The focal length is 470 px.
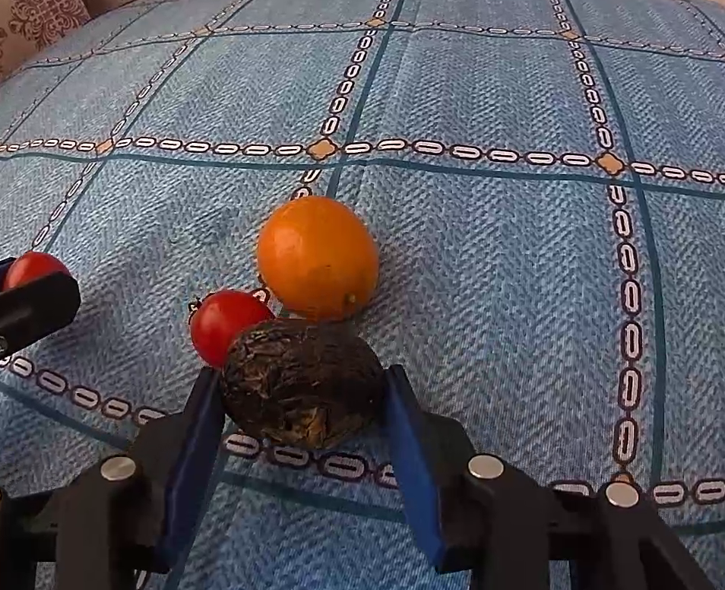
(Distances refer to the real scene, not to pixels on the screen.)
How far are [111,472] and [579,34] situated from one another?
323 millimetres

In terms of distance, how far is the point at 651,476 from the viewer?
10.9cm

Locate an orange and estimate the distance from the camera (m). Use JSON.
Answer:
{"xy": [318, 256], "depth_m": 0.134}

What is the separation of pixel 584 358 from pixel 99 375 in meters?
0.164

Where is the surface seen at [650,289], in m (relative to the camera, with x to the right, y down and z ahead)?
(0.101, 0.000, 0.141)

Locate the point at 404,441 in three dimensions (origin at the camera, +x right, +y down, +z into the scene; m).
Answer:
(0.010, 0.032, 0.098)

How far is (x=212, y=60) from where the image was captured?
0.257 meters

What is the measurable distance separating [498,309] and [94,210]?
0.597 feet

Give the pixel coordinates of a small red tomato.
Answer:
(227,325)

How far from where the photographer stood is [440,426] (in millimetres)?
97

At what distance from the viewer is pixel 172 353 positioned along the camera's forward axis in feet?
0.495

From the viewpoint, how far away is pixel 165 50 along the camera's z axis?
278 millimetres

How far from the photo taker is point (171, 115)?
225 mm

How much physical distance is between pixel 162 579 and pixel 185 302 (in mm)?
98

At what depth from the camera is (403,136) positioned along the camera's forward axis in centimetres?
19.4

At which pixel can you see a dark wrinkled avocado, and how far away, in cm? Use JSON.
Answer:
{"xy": [303, 389], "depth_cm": 10.4}

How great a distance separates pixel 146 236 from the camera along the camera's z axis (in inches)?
7.10

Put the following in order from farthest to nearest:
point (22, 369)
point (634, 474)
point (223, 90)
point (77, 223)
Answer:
point (223, 90) > point (77, 223) > point (22, 369) > point (634, 474)

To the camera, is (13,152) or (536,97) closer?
(536,97)
